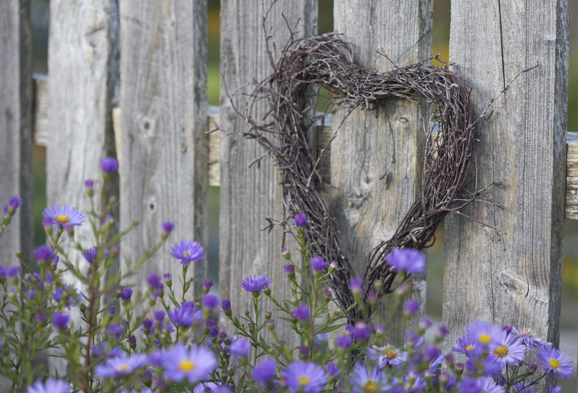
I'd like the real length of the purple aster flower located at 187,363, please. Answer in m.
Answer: 0.038
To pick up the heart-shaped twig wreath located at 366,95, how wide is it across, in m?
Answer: 0.242
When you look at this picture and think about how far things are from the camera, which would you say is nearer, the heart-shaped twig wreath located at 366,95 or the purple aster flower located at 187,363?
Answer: purple aster flower
